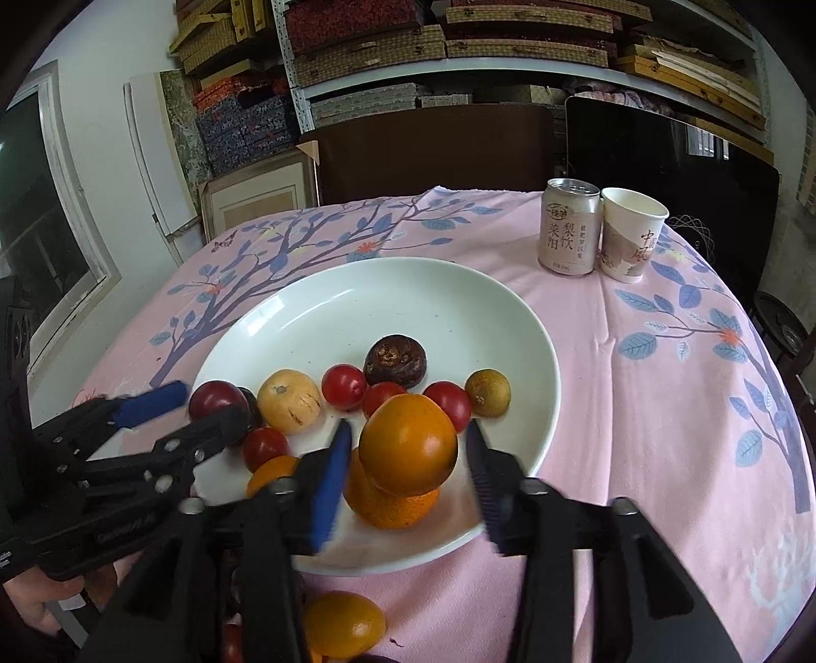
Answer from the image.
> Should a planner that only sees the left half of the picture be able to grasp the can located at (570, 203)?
no
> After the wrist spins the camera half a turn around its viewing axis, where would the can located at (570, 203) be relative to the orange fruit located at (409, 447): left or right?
left
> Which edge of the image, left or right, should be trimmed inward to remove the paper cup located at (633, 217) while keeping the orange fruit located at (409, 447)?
right
